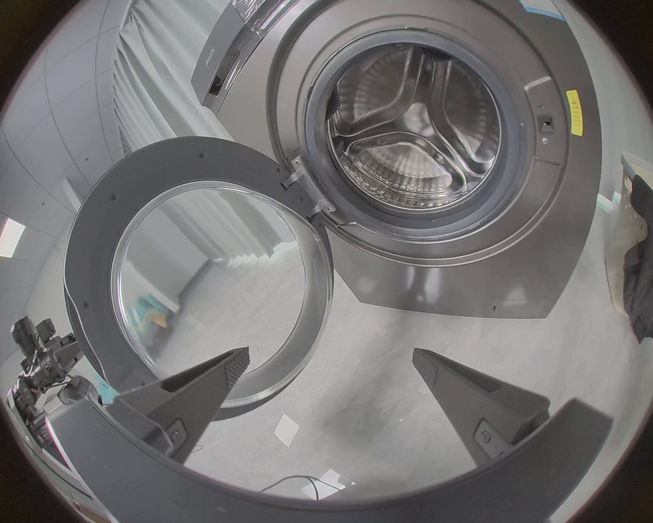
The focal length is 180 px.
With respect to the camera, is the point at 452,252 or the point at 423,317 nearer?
the point at 452,252

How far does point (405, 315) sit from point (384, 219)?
35.1cm

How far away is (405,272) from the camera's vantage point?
0.386 meters

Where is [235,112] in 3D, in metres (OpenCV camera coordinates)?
(-0.178, -0.288, 0.257)

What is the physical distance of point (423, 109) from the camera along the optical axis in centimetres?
32.0

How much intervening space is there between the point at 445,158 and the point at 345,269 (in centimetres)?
42.2

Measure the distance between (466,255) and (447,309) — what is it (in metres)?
0.207

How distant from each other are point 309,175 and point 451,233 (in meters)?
0.275

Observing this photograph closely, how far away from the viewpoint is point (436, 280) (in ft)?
1.157

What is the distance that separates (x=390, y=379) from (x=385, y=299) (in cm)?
23.2

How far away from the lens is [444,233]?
0.265 metres

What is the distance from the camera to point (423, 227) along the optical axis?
11.58 inches

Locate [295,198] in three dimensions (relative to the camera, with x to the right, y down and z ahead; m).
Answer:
(-0.057, -0.113, 0.311)

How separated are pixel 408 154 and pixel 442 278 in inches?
14.04

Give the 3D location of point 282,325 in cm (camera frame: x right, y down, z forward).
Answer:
(-21.1, 31.0, 80.5)

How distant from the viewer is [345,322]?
0.647 meters

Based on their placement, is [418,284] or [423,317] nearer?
[418,284]

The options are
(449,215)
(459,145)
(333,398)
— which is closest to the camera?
(449,215)

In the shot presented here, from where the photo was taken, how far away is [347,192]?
0.337 meters

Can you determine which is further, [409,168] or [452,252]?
[409,168]

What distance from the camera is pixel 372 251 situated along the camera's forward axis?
0.389m

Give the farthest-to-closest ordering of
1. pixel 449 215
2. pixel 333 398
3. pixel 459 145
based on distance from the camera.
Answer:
pixel 333 398
pixel 459 145
pixel 449 215

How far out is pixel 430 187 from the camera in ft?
1.444
